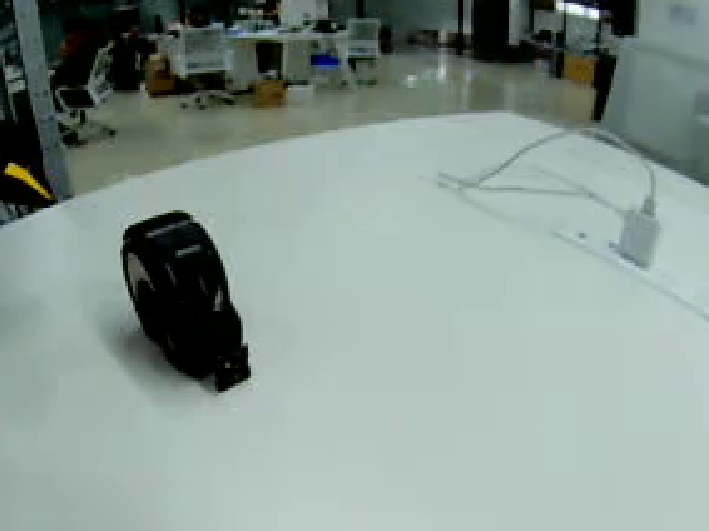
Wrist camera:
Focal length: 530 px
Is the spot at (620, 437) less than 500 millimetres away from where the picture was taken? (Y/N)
Y.
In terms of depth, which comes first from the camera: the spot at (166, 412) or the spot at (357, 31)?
The spot at (166, 412).
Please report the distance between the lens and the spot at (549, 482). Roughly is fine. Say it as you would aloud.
Two hundred thirty-seven millimetres.
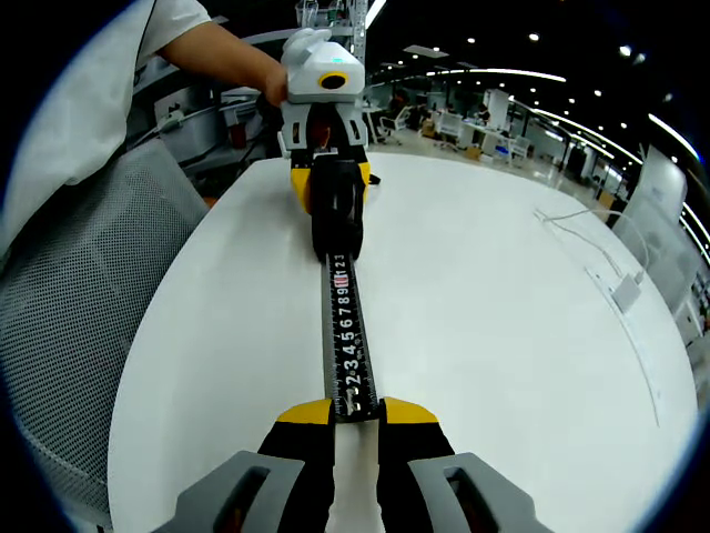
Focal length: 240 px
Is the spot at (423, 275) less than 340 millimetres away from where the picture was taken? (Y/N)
Y.
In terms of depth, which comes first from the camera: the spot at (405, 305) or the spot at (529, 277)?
The spot at (405, 305).
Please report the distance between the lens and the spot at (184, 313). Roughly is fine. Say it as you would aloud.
One hundred sixty-four millimetres.
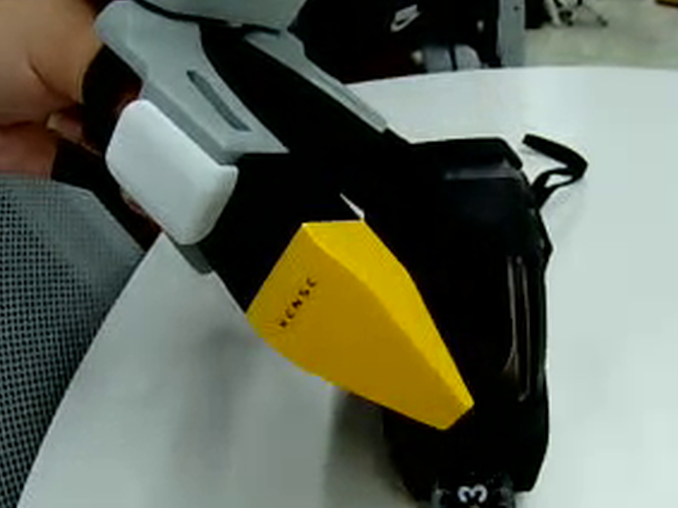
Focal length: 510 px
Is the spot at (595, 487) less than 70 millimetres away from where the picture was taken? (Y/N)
N.
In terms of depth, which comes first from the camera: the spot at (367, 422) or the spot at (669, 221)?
The spot at (367, 422).
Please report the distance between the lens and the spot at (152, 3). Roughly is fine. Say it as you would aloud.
One hundred ten millimetres.
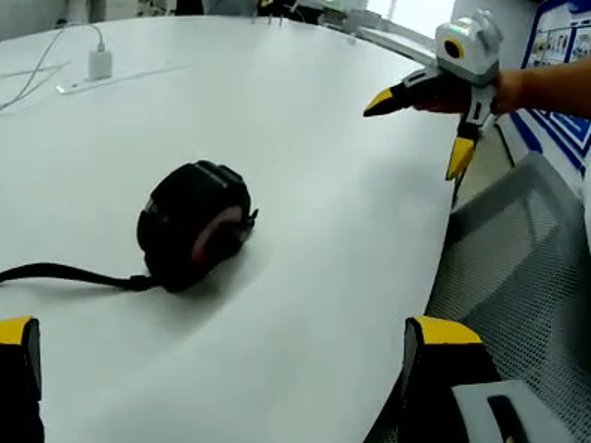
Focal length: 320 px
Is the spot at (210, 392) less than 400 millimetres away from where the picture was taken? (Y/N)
Y.
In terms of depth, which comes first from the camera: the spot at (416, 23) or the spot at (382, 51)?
The spot at (382, 51).
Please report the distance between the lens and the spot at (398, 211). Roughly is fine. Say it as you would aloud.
Three hundred eighty-seven millimetres.
